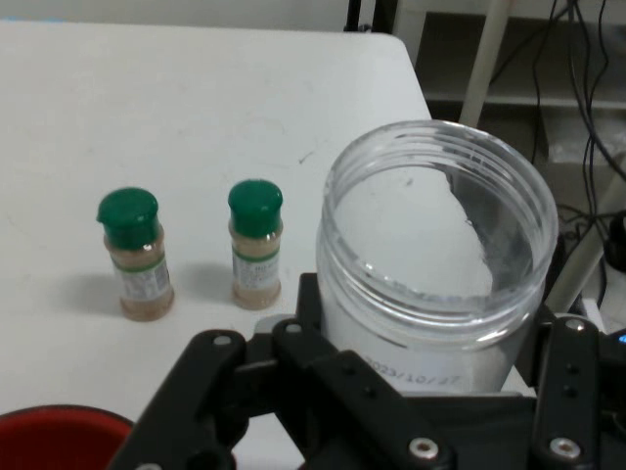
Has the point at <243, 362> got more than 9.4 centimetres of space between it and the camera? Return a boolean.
True
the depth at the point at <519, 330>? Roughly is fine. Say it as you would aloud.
Fifteen centimetres.
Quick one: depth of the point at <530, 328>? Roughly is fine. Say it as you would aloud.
Sixteen centimetres.
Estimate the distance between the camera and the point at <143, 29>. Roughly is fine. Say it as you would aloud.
Seventy-two centimetres.
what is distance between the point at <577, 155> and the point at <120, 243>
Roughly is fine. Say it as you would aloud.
One hundred thirty-five centimetres.
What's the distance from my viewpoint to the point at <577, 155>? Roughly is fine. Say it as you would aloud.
One hundred forty-seven centimetres.
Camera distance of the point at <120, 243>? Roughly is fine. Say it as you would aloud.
Thirty-seven centimetres.
